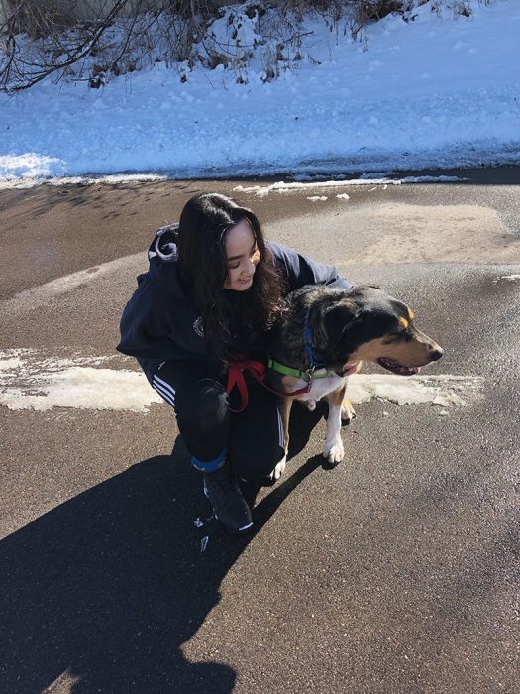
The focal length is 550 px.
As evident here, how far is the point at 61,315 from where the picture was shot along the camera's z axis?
514cm

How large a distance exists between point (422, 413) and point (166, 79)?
10.7 meters

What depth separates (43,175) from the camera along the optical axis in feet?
29.5

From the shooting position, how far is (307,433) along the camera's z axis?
3611 millimetres

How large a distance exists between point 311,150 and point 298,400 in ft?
19.5

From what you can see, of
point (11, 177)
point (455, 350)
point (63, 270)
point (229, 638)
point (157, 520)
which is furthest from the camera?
point (11, 177)

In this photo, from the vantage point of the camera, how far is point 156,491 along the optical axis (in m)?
3.25

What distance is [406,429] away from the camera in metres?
3.51

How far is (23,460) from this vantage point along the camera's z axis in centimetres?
358

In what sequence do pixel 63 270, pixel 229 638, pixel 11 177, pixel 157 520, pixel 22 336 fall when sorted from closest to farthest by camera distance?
pixel 229 638
pixel 157 520
pixel 22 336
pixel 63 270
pixel 11 177

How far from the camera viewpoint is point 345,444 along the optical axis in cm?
347

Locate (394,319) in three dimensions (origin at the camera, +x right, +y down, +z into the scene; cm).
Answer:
(73, -15, 298)

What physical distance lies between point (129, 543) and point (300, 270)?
1872 mm

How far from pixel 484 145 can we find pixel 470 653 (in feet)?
24.0

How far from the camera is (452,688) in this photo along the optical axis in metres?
2.21

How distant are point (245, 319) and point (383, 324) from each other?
2.50ft

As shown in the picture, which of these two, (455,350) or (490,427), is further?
(455,350)

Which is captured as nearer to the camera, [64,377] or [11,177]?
[64,377]

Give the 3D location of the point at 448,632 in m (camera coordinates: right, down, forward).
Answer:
(0.82, 1.24, 2.40)

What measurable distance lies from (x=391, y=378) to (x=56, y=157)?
7.85 meters

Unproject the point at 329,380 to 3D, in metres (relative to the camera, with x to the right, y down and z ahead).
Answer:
(0.40, 0.19, 3.18)

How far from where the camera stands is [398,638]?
7.88 feet

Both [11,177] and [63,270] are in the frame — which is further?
[11,177]
